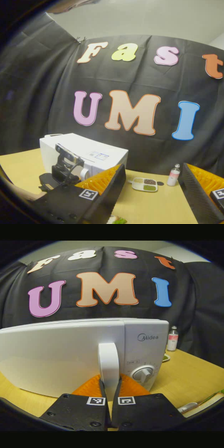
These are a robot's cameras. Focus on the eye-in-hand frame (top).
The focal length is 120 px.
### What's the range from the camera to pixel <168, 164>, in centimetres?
About 64.0 centimetres.

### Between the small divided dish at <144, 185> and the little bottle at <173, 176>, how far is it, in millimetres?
About 187 millimetres.

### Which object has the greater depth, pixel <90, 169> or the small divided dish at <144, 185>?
The small divided dish at <144, 185>.

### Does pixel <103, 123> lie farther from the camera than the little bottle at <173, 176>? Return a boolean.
True

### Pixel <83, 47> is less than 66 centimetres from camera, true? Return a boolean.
False

